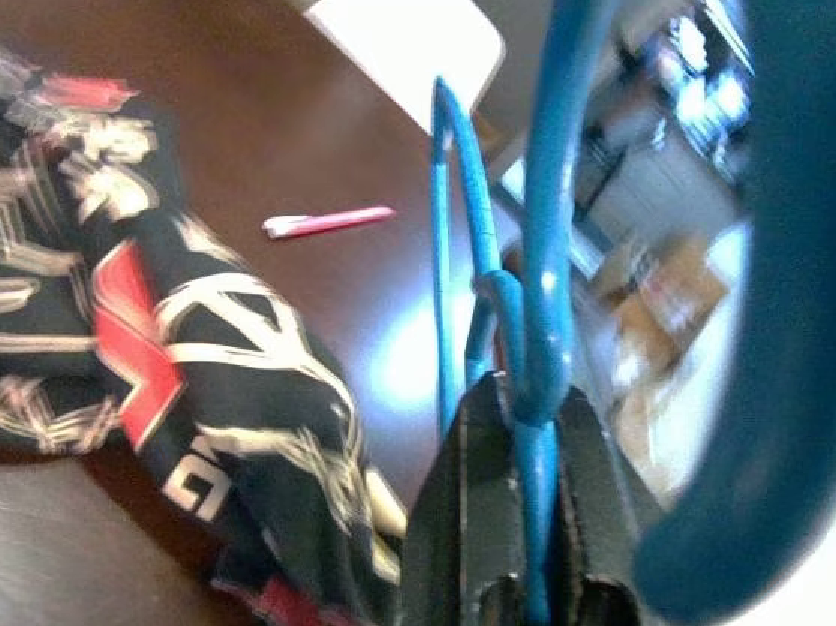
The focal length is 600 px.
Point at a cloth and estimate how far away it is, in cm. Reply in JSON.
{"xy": [135, 333], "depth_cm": 22.0}
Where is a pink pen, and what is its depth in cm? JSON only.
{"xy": [282, 226], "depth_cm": 39.3}
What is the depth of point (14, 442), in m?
0.198
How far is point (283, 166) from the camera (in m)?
0.449
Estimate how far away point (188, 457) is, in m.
0.212
